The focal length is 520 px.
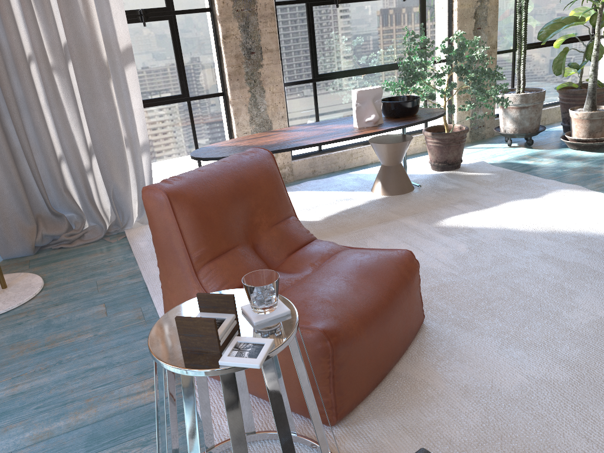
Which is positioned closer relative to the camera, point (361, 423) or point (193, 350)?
point (193, 350)

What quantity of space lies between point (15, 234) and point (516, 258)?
123 inches

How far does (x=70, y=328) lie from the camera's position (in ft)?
8.33

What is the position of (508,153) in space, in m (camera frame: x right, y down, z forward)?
(1.86, -0.66, 4.72)

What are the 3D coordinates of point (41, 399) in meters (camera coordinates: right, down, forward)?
(-1.02, 0.67, 2.05)

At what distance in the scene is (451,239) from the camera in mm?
3030

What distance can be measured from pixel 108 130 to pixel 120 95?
271 mm

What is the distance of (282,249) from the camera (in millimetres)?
2203

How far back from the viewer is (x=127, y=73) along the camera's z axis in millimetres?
3574

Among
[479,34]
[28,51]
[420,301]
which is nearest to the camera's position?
[420,301]

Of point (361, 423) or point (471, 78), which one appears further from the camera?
point (471, 78)

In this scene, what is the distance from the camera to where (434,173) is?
432cm

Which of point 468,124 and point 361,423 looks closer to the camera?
point 361,423

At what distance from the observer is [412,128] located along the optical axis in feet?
16.5

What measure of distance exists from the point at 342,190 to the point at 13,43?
2.45 meters

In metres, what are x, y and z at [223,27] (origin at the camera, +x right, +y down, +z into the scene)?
(-0.59, -1.50, 3.94)

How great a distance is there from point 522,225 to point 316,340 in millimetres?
1988

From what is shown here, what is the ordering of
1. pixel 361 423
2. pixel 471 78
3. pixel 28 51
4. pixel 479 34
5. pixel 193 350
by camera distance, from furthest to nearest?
1. pixel 479 34
2. pixel 471 78
3. pixel 28 51
4. pixel 361 423
5. pixel 193 350

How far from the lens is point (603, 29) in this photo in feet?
18.6

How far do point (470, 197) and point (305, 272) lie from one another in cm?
202

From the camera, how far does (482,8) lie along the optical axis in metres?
4.84

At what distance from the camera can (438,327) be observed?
2216 mm

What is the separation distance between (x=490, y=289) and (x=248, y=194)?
4.05 ft
